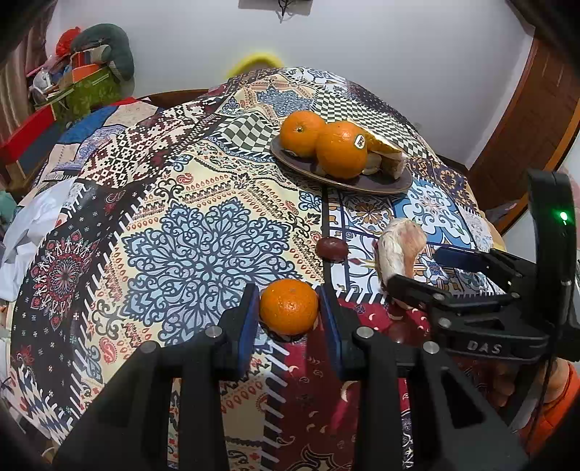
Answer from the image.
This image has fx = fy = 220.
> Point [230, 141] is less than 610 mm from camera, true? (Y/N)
Y
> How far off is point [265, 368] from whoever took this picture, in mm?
109 mm
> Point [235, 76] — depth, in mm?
580 mm
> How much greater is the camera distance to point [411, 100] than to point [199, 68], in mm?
248 mm
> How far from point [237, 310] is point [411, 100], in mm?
1837 mm
